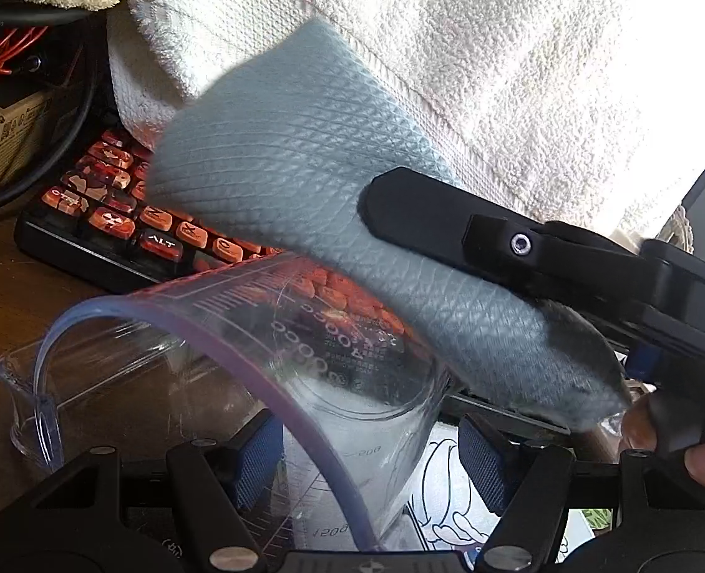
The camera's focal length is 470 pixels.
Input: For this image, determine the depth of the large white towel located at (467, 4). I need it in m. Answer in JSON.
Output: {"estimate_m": 0.254}
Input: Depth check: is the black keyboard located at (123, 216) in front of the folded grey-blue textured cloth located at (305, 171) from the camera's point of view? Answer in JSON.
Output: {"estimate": false}
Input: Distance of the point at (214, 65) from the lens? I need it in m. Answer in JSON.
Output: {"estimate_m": 0.198}
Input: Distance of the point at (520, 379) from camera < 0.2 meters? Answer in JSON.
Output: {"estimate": true}
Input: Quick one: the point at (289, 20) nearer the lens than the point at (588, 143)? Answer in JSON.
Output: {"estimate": true}
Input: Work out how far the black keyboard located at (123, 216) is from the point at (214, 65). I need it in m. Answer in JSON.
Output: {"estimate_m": 0.083}
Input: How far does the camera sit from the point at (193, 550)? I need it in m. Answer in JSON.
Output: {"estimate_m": 0.060}
